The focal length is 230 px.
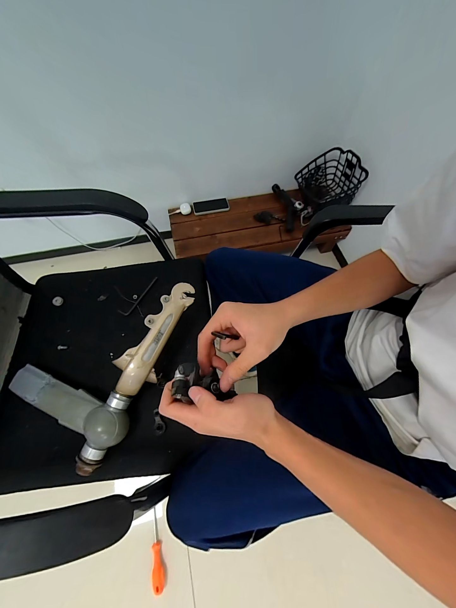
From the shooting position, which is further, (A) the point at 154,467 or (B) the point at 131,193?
(B) the point at 131,193

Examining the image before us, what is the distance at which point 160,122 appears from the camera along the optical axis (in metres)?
0.597

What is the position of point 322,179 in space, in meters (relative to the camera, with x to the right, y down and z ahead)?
(0.434, -0.570, 1.057)

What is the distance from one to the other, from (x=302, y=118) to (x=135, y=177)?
0.612 m

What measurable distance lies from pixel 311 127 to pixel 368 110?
0.645 feet

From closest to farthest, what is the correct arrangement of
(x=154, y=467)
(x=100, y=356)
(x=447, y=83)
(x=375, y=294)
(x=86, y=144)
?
1. (x=375, y=294)
2. (x=154, y=467)
3. (x=100, y=356)
4. (x=86, y=144)
5. (x=447, y=83)

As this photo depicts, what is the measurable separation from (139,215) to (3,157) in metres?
0.671

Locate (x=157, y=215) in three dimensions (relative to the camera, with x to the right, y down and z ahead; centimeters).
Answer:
(-33.4, -42.0, 109.8)

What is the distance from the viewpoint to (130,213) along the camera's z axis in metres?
0.455

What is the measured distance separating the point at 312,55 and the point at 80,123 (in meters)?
0.591

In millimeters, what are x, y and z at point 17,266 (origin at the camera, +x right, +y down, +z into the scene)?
(-986, -177, 1084)

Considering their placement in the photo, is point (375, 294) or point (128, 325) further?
point (128, 325)

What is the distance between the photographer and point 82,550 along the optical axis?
237mm

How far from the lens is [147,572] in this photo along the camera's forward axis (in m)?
0.703

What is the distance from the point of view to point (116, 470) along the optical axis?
42.6 cm

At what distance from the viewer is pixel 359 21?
512 mm

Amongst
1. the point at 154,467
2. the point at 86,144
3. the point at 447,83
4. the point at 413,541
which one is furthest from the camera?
the point at 447,83

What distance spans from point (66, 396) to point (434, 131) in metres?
1.472

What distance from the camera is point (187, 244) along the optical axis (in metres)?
1.000

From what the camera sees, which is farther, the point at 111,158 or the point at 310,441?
the point at 111,158

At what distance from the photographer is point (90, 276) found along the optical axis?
0.586 m

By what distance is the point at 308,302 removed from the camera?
30.2 cm

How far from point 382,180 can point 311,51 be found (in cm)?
76.8
